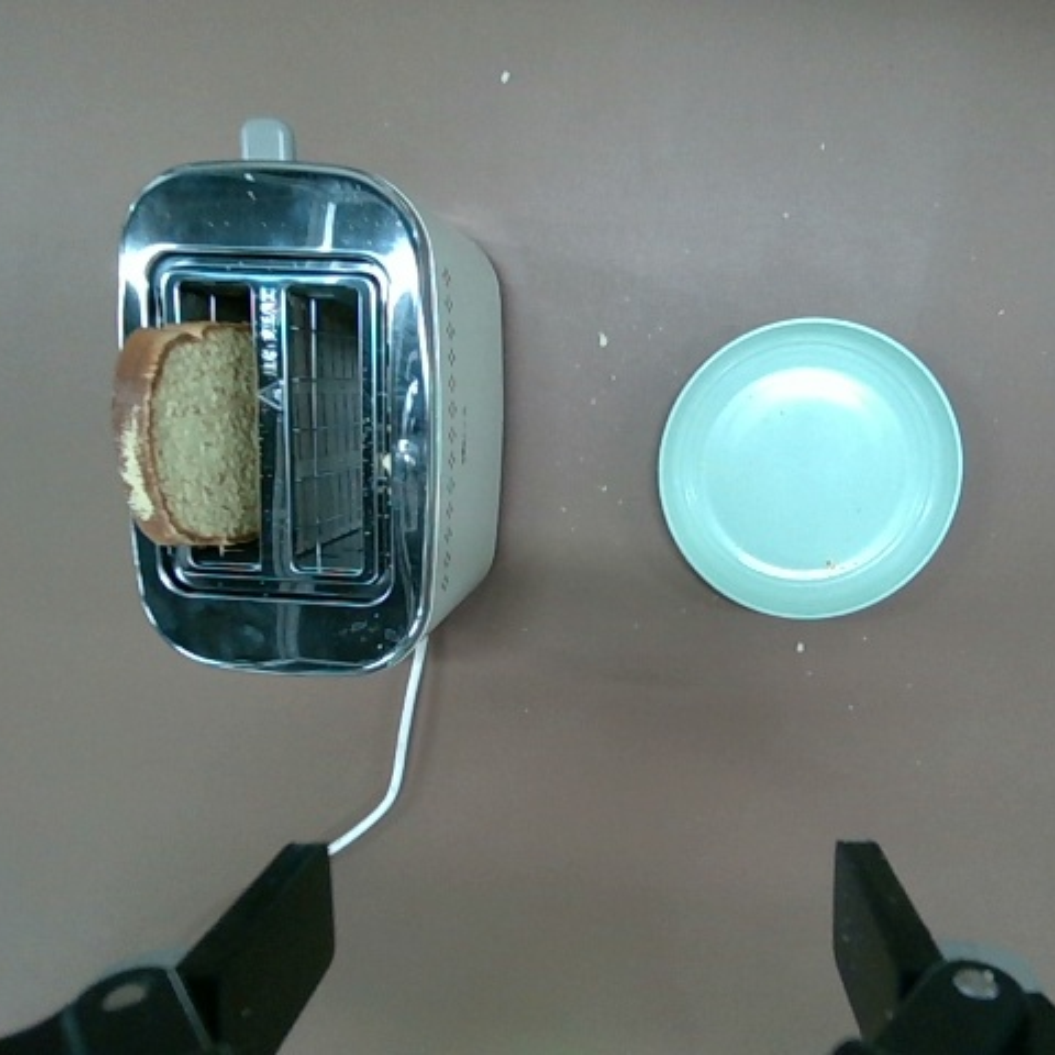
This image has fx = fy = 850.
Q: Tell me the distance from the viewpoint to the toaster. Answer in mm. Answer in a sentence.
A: I'd estimate 394 millimeters.
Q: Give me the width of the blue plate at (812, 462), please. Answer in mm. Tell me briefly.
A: Around 198 millimeters, I'd say.
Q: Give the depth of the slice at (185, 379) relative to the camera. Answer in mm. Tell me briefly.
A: About 379 millimeters.
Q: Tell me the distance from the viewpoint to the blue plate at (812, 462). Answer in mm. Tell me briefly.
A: Around 574 millimeters.
